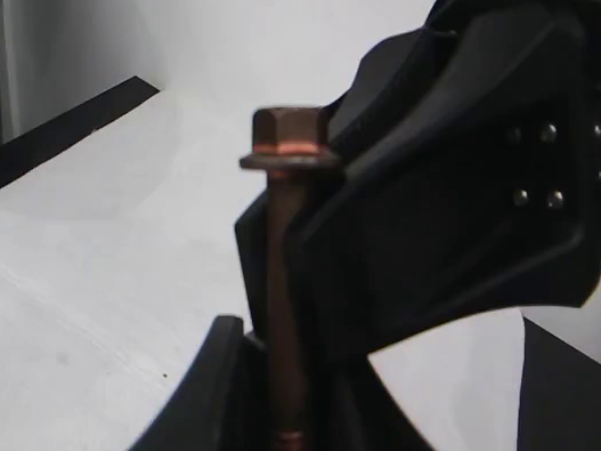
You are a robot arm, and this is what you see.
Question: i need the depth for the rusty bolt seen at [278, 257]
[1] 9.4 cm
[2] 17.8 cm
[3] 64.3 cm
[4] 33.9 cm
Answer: 1

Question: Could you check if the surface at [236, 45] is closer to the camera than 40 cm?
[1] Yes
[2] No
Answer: 2

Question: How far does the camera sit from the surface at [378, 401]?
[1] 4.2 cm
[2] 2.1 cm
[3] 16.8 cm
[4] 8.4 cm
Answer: 4

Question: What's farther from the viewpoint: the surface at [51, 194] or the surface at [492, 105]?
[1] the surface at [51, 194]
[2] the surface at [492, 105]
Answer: 1

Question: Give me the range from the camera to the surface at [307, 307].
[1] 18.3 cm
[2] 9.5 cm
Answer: 2

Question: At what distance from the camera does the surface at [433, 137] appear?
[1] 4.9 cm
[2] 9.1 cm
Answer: 2

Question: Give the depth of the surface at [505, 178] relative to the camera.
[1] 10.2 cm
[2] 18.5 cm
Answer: 1

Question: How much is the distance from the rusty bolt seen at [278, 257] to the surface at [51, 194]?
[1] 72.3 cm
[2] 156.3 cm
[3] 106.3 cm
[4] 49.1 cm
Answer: 4

